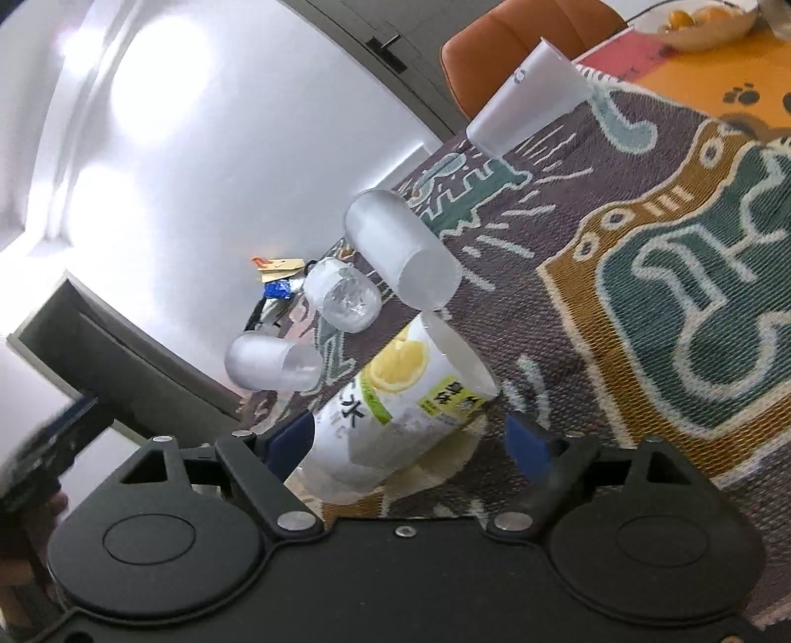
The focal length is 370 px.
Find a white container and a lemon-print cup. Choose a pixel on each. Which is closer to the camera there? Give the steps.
White container: pixel (413, 262), depth ≈ 27.6 cm
Lemon-print cup: pixel (424, 385), depth ≈ 17.3 cm
Depths: 17.3 < 27.6
Closer: lemon-print cup
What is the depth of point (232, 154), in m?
1.668
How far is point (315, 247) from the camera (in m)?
2.055
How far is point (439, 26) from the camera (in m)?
1.248
